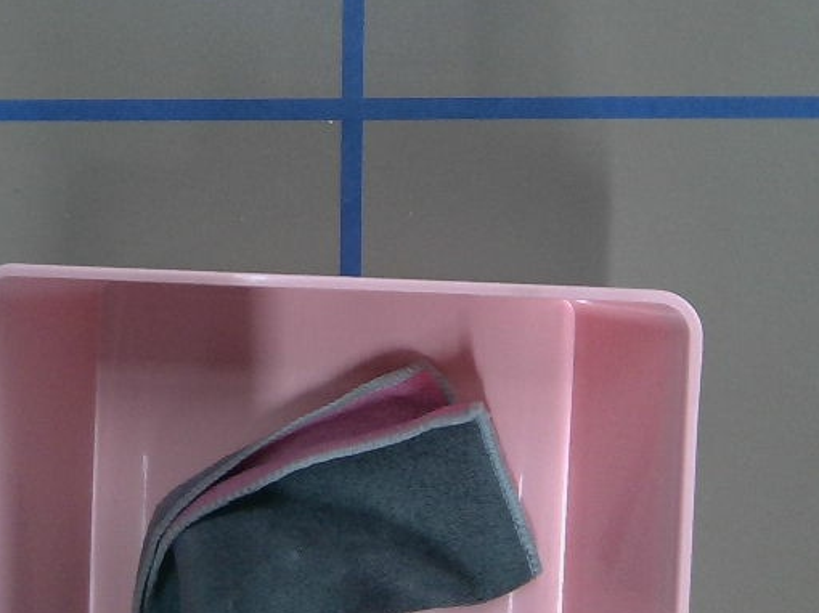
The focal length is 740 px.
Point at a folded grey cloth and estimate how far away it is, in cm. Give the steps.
Pixel: (352, 525)
Endpoints: (136, 598), (505, 462)
Apparent size = sqrt((505 - 136)**2 + (598 - 462)**2) = 393 px
Physical size ~ 18.0 cm
Depth = focal length * physical size / apparent size = 740 * 18.0 / 393 = 33.9 cm
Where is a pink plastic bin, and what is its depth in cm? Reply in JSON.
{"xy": [31, 446], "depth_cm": 29.4}
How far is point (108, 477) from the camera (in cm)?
35.7
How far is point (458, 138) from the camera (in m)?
0.348
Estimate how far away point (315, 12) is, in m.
0.350
